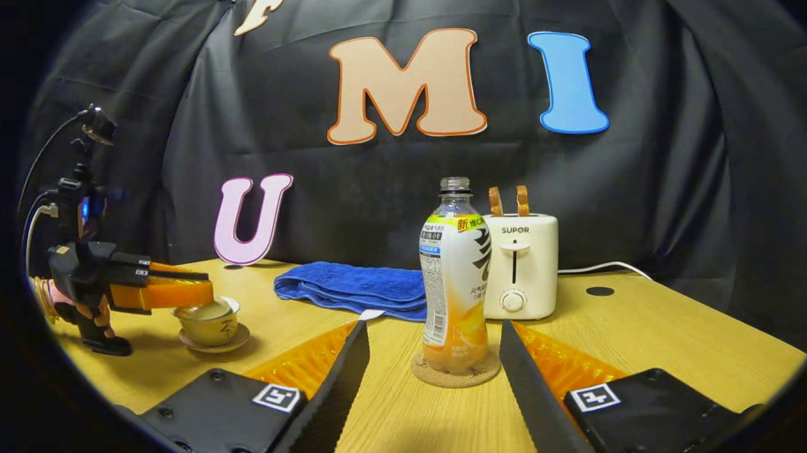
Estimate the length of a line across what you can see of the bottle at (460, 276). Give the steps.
Physical size ≈ 4.5 cm
Edge pixels: (423, 276), (488, 276)
Size in the image = 488 − 423 = 65 px
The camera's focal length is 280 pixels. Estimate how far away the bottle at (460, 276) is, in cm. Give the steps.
Distance from the camera = focal length × physical size / size in the image = 280 × 4.5 / 65 = 19.4 cm
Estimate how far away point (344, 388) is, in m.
0.085
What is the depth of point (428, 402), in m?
0.163
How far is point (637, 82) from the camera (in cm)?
45.3
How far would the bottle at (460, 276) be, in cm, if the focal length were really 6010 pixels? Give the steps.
Distance from the camera = focal length × physical size / size in the image = 6010 × 4.5 / 65 = 416.1 cm
